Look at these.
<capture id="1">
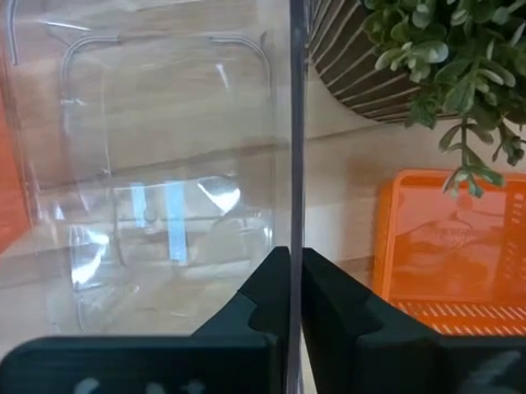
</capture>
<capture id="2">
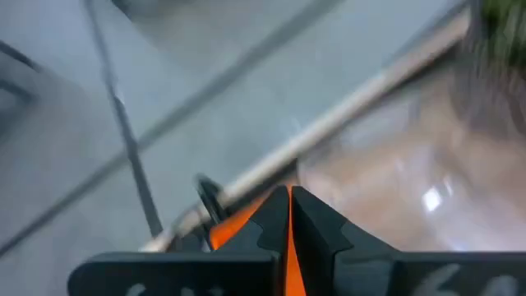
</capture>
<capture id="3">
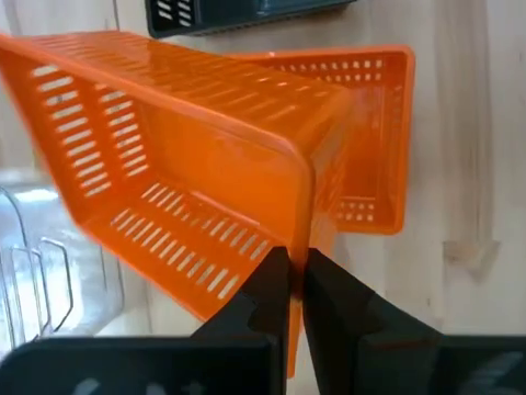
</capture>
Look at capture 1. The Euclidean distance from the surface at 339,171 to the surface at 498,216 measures 135 millimetres.
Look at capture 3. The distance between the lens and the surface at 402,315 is 65 millimetres.
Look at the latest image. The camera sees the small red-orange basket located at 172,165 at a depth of 207 millimetres.
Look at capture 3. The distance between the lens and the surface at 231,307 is 68 millimetres.
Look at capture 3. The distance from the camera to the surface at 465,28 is 259 millimetres.
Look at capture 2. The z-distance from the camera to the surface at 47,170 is 1737 millimetres.
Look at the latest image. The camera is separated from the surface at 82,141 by 187 millimetres.
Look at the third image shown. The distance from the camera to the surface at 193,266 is 174 millimetres.
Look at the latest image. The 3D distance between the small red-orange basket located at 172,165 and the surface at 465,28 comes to 232 millimetres.
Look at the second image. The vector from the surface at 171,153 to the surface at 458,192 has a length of 1274 millimetres.
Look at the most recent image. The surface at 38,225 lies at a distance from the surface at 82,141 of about 258 millimetres.
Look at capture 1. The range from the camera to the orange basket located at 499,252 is 285 millimetres.
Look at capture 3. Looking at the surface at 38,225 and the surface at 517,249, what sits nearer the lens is the surface at 517,249.
